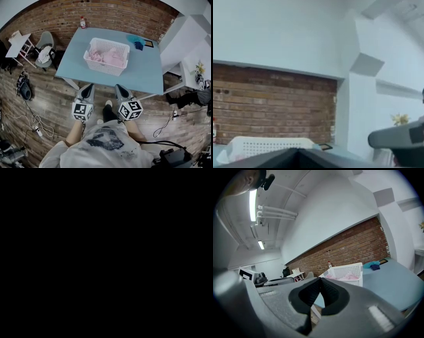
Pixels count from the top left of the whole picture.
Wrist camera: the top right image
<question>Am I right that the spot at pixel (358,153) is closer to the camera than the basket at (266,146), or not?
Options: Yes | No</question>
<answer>No</answer>
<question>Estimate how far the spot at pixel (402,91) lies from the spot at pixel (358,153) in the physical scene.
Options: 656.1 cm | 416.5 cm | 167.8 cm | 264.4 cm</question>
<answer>167.8 cm</answer>
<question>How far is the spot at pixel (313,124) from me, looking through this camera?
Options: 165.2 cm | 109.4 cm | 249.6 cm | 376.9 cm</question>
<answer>109.4 cm</answer>
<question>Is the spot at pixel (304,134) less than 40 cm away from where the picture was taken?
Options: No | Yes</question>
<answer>No</answer>
